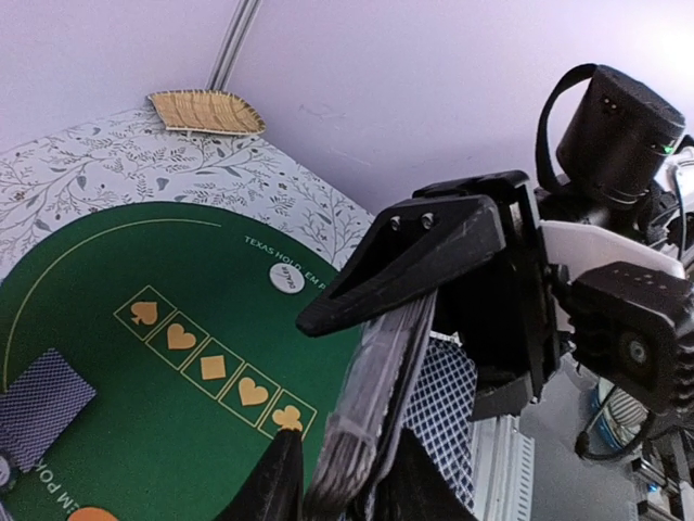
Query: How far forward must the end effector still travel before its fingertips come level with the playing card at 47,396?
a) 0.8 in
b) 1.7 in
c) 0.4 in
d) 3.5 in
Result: d
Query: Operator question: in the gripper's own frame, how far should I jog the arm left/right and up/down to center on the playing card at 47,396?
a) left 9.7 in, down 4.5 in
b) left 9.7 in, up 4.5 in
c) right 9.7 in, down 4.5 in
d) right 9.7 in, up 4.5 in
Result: a
